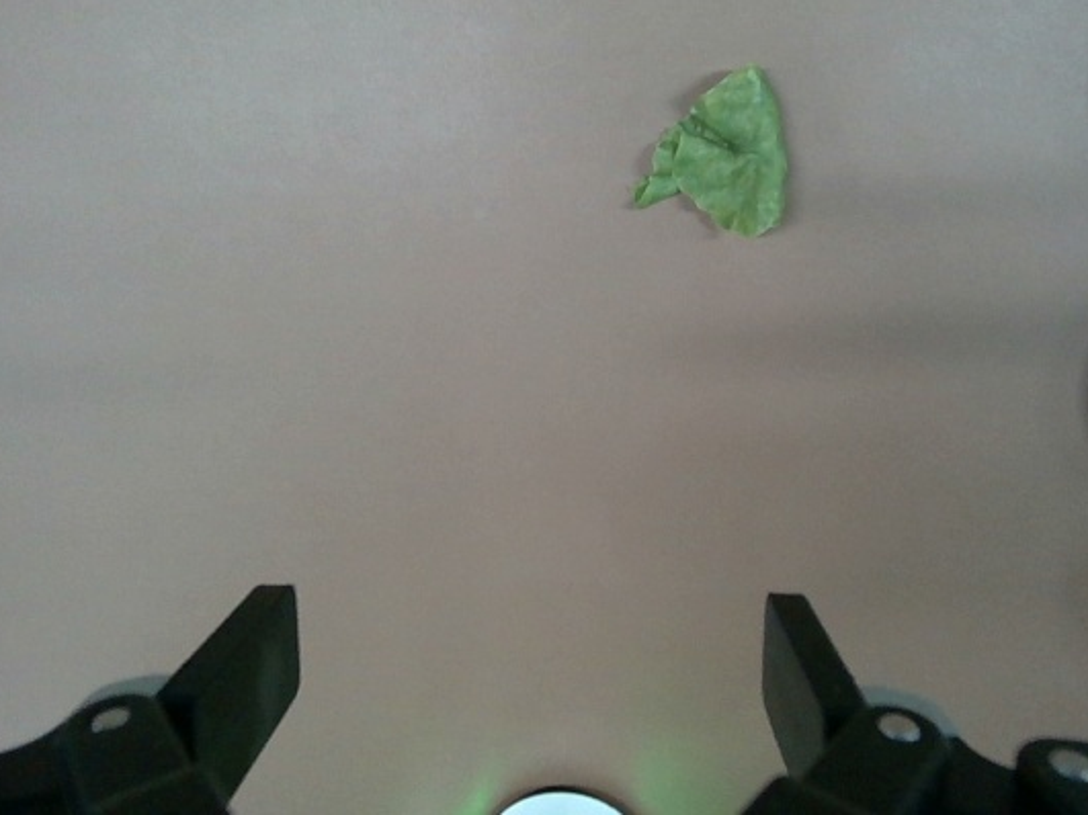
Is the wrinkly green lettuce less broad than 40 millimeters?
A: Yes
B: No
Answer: B
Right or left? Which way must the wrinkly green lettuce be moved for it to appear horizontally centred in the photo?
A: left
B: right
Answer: A
